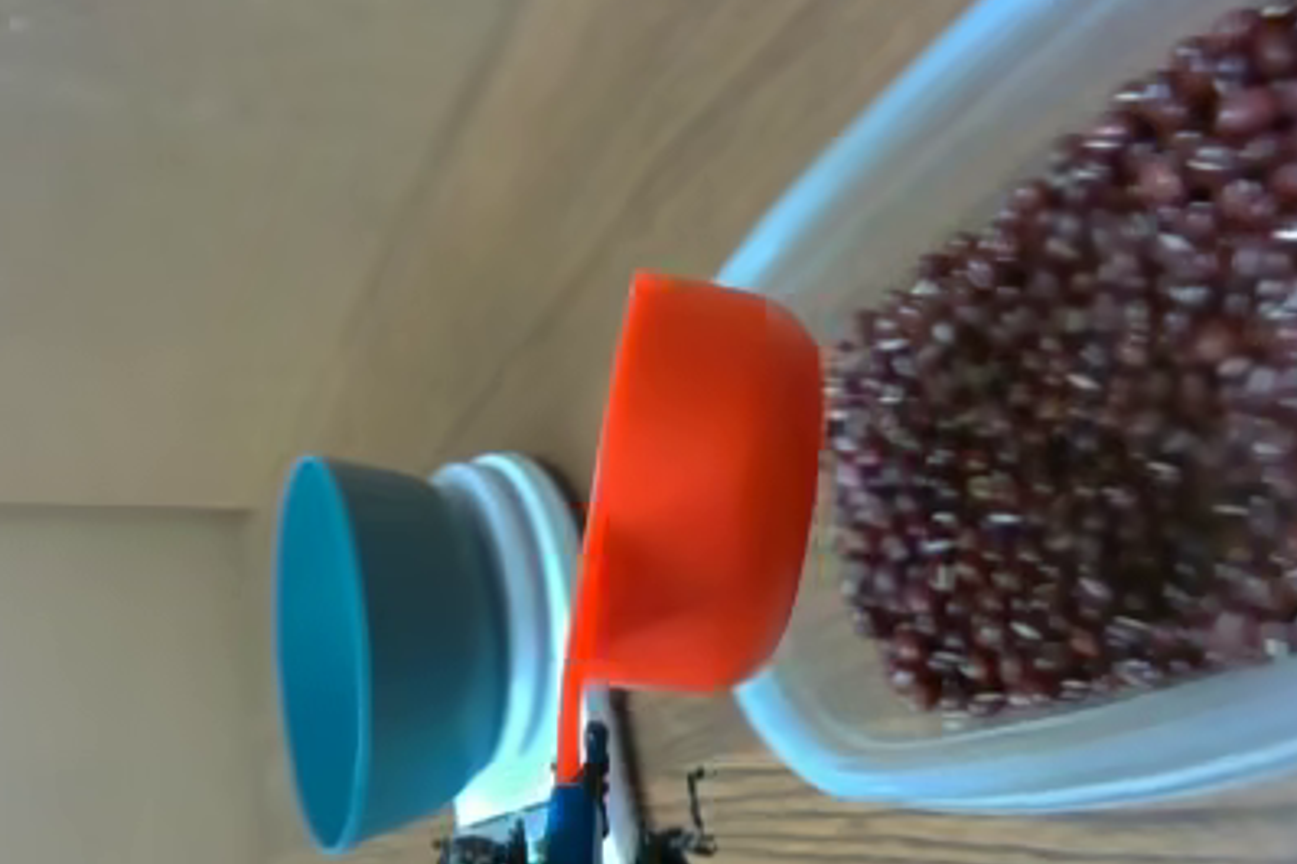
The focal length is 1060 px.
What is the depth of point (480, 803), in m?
0.50
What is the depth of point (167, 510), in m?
1.20
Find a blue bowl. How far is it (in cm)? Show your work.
Position in the image: (389, 595)
Edges: (374, 471), (406, 822)
Apparent size = √((406 - 374)² + (822 - 471)²) = 352 px
Actual size ≈ 13.7 cm
Depth = focal length · actual size / apparent size = 1060 · 13.7 / 352 = 41.3 cm
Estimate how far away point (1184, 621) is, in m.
0.17
